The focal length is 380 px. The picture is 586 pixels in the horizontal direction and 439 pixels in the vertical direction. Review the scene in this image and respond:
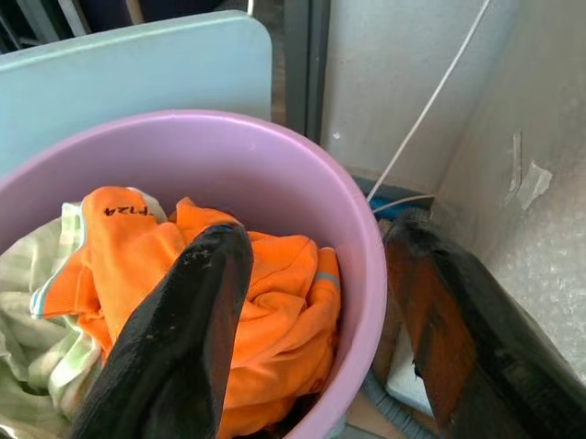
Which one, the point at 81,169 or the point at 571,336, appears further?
the point at 81,169

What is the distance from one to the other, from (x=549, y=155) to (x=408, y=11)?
54.8 cm

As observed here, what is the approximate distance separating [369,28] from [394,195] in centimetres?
41.3

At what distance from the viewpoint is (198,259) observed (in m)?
0.08

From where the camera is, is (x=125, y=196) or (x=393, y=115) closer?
(x=125, y=196)

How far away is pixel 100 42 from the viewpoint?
0.34 meters

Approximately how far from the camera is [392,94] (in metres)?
0.82

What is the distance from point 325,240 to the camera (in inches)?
13.96

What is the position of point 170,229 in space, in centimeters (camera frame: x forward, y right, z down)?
(25.7, -8.4, 0.7)

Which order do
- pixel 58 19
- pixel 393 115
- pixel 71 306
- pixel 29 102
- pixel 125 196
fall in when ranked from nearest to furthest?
pixel 71 306
pixel 125 196
pixel 29 102
pixel 393 115
pixel 58 19

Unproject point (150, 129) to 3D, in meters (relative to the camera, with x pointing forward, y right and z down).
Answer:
(0.362, -0.138, -0.087)

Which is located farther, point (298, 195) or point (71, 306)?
point (298, 195)

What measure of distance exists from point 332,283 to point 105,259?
16.9 cm

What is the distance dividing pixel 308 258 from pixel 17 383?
0.702ft

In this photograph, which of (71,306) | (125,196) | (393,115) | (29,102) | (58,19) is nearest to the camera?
(71,306)

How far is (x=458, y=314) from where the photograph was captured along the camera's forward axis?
6.6cm

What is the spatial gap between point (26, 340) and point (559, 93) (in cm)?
43.6

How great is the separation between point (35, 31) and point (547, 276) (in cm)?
125.0

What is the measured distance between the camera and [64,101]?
1.141ft

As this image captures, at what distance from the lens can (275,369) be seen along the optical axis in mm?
249

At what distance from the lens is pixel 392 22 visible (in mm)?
717

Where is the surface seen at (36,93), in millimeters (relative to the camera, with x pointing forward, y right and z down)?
(334, -230, -113)

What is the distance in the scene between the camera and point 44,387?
0.802ft
